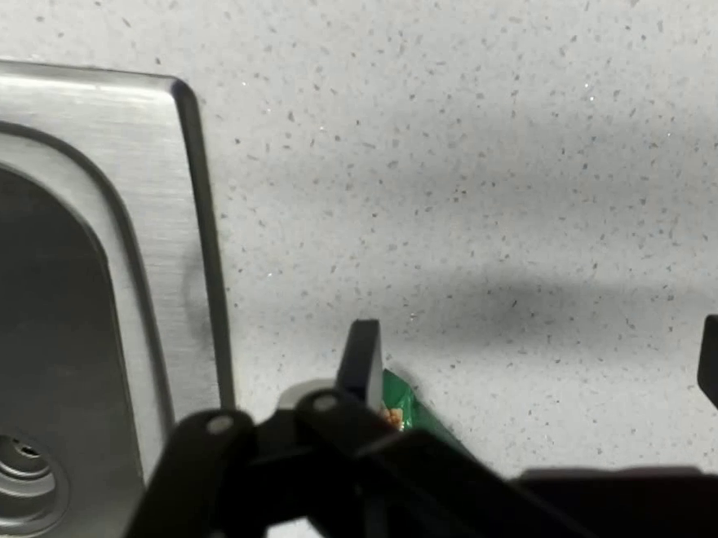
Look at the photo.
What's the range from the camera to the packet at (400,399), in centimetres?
28 cm.
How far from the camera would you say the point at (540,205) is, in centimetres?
25 cm.
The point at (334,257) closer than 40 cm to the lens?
Yes.
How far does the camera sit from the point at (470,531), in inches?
3 in.
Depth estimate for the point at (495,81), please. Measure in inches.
9 in.
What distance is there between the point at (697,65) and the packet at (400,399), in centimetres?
19 cm.
